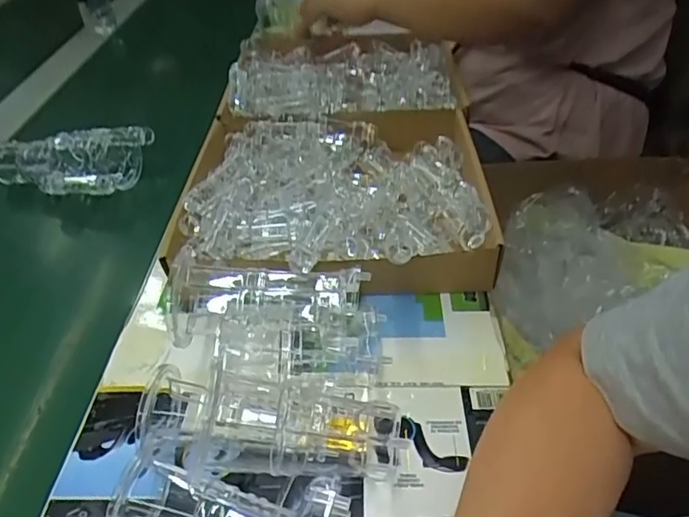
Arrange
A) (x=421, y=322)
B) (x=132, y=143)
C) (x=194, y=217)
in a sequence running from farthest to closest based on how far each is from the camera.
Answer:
(x=132, y=143) > (x=194, y=217) > (x=421, y=322)

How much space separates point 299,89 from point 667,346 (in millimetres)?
584

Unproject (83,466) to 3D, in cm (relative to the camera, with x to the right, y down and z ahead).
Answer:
(-19.1, 15.3, 40.2)

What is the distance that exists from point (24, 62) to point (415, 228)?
5.373ft

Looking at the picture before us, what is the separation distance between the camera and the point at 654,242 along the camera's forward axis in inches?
31.18

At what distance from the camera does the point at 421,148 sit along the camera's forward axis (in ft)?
2.172

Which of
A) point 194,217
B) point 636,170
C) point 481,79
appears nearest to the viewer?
point 194,217

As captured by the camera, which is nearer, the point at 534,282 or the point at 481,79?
the point at 534,282

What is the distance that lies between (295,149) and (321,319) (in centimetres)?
27.8

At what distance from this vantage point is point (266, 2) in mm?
979

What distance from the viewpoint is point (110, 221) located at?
2.329 ft

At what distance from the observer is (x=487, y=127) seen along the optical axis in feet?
3.095

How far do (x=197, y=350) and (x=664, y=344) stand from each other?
0.341 meters

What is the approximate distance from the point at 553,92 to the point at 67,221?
73.3 centimetres

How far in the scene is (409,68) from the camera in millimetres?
885

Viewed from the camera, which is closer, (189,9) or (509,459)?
(509,459)

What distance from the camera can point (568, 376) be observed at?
0.363 m

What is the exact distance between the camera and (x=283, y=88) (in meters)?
0.763

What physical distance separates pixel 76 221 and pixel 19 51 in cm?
126.6

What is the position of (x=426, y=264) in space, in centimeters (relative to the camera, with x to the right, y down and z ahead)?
(7.3, 0.5, 48.5)

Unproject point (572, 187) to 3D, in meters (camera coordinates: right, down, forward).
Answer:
(0.341, -0.106, 0.819)

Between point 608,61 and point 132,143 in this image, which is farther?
point 608,61

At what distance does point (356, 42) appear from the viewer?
0.904 metres
